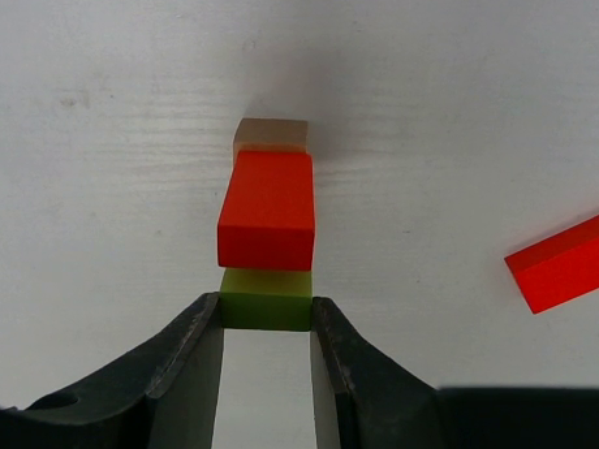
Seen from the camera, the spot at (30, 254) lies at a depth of 22 centimetres.
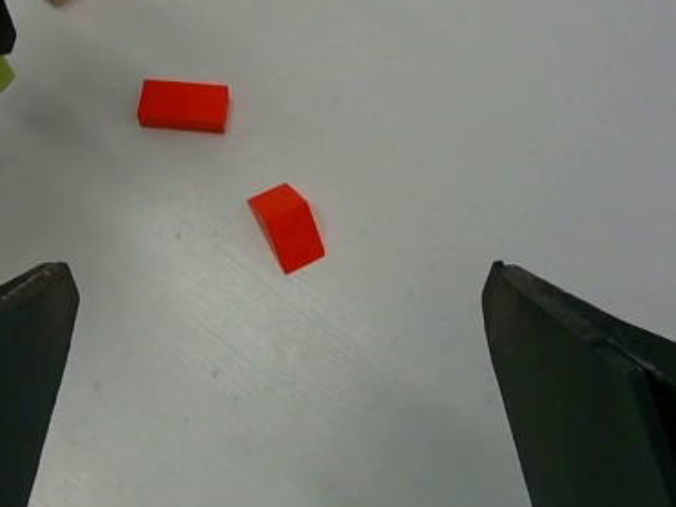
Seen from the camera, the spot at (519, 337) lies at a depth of 13 centimetres.
